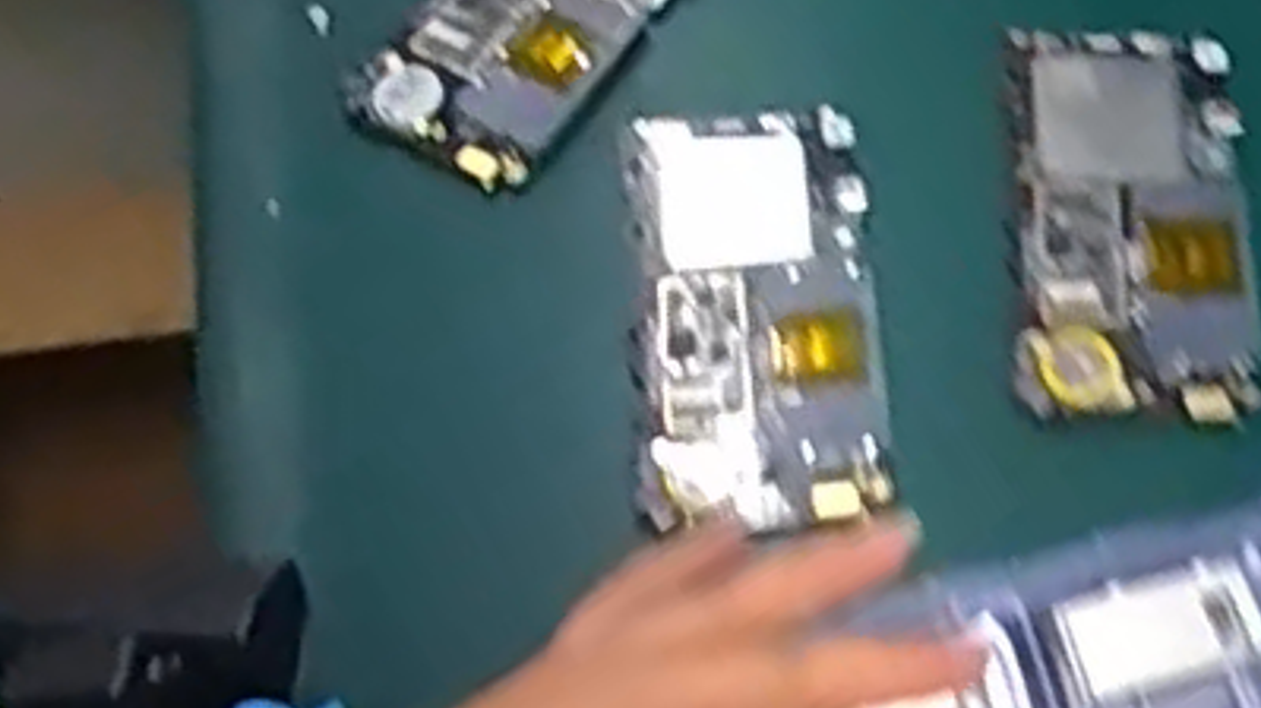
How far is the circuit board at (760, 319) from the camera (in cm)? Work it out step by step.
Opposite edges: (737, 118), (768, 537)
Actual size ≈ 11.3 cm
Size in the image = sqrt((768 - 737)^2 + (537 - 118)^2) = 420 px
Focal length ≈ 1820 px
Distance from the camera = focal length * actual size / size in the image = 1820 * 11.3 / 420 = 49.0 cm
